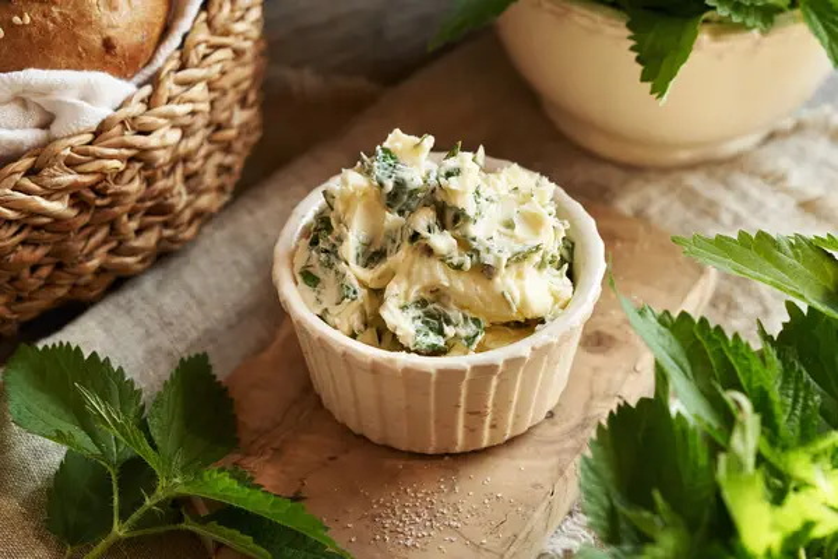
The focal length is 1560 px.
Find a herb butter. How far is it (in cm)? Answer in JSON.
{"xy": [436, 250], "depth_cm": 42.6}
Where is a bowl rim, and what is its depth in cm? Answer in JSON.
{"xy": [490, 357], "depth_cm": 42.5}
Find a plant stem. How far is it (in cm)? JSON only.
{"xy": [115, 496], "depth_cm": 42.0}
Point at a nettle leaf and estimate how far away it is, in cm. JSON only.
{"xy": [645, 481], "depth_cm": 38.7}
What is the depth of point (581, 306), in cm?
43.7
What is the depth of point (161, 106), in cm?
45.5
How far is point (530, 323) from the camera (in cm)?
44.1
